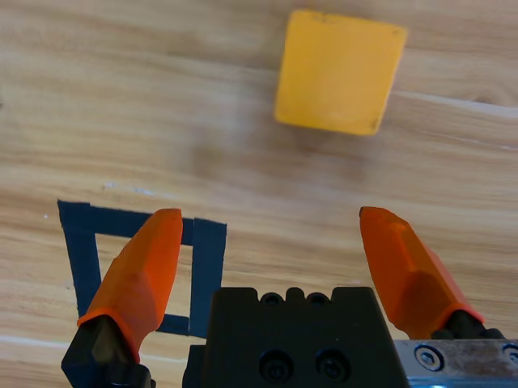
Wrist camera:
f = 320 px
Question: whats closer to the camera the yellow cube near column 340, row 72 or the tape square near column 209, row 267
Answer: The yellow cube.

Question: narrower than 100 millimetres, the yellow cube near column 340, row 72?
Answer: Yes.

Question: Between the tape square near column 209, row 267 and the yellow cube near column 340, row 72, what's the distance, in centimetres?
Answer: About 13.8 centimetres.

